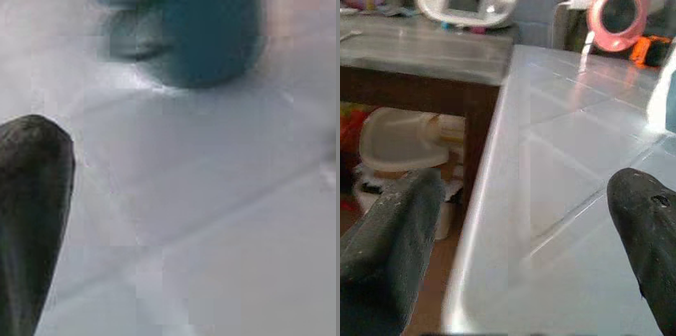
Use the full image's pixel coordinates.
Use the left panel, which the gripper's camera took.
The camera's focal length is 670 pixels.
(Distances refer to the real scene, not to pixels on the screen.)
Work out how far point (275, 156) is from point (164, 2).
88 mm.
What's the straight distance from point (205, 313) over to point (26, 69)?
226 mm.
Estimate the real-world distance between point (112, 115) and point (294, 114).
85 mm.
